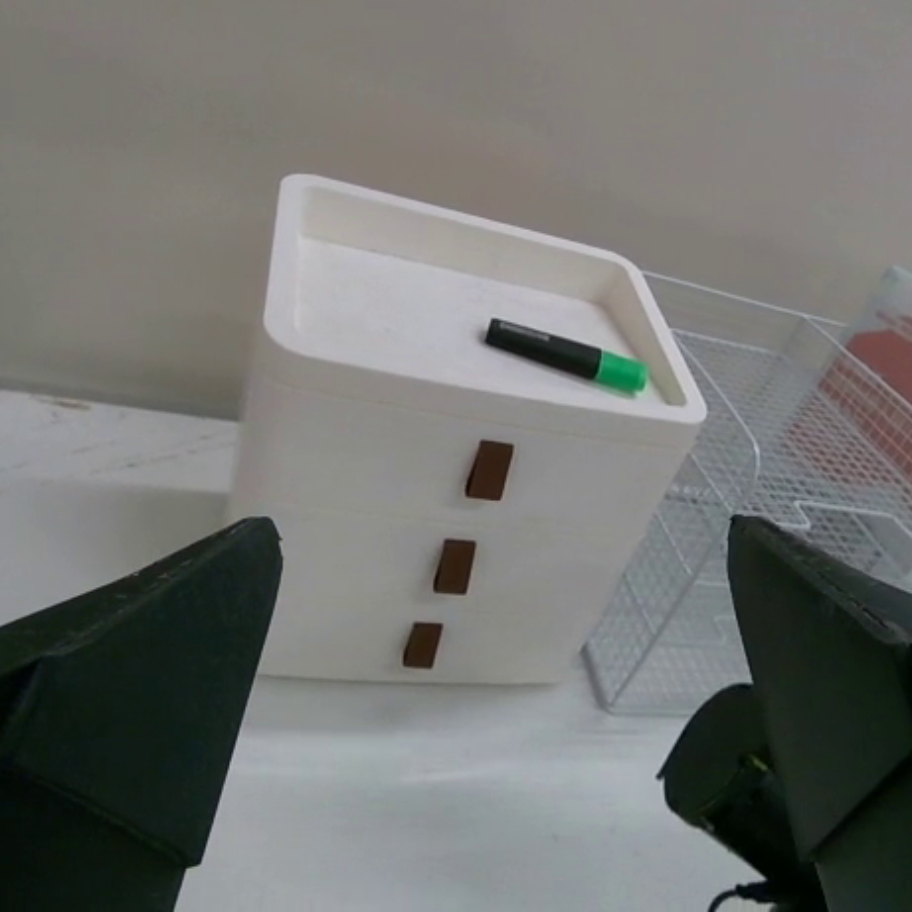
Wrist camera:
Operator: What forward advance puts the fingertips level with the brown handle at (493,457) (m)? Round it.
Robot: 0.19 metres
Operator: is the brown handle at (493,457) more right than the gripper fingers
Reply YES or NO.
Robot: NO
